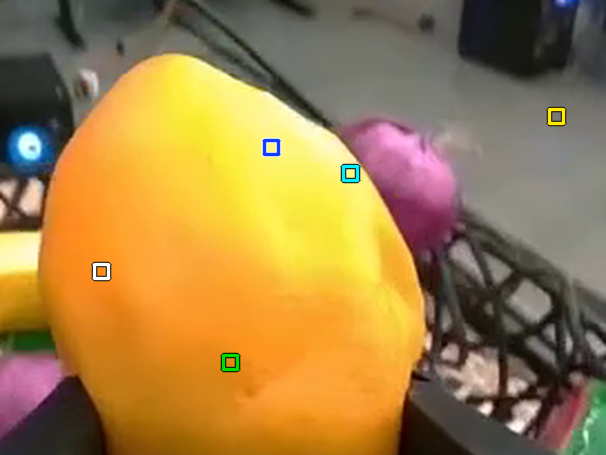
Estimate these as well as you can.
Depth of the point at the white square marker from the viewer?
About 3.4 in
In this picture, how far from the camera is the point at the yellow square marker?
About 108.6 in
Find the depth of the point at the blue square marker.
About 3.5 in
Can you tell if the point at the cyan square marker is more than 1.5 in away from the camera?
Yes
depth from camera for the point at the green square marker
About 3.2 in
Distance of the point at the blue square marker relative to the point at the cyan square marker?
About 0.5 in
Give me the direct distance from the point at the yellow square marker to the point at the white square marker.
About 112.0 in
